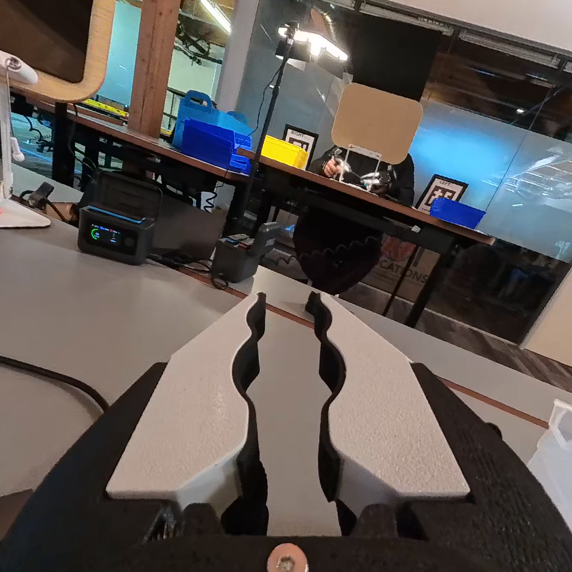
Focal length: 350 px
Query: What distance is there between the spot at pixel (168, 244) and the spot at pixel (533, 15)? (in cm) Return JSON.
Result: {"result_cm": 394.6}
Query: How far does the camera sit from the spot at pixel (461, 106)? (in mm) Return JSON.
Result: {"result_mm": 3390}
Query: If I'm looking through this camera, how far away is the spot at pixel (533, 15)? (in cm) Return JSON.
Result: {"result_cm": 308.9}
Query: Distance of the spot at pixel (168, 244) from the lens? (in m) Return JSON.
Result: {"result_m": 0.562}
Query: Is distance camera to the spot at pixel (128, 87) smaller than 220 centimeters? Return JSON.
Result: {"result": false}
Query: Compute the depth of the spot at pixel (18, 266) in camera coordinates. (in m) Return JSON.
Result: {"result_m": 0.337}
